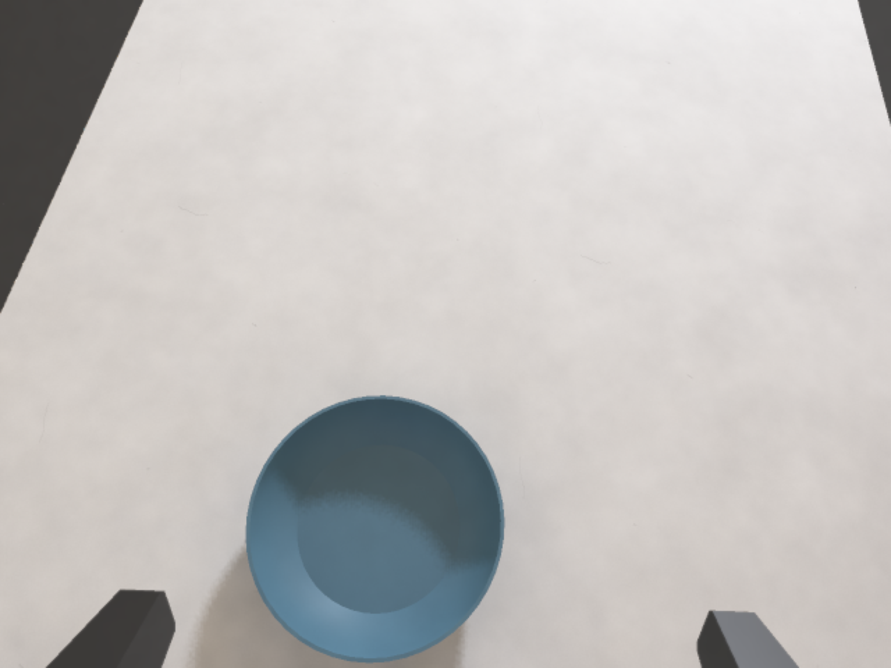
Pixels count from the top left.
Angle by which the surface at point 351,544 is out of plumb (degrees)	90
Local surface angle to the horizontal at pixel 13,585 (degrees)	0
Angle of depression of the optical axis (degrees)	65
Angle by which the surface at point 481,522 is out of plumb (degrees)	39
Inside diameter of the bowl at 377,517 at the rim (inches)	6
